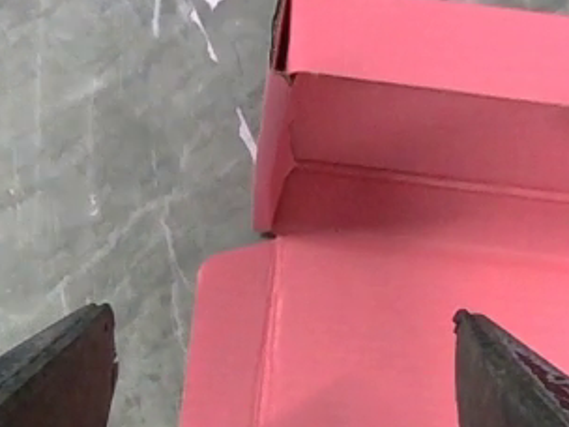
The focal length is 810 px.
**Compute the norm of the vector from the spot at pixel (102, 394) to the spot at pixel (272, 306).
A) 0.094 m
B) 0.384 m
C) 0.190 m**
A

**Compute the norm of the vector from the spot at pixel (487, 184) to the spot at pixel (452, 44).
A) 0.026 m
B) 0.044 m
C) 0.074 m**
C

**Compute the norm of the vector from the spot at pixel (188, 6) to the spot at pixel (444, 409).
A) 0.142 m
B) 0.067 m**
A

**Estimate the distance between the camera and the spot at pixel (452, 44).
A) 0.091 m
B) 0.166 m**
B

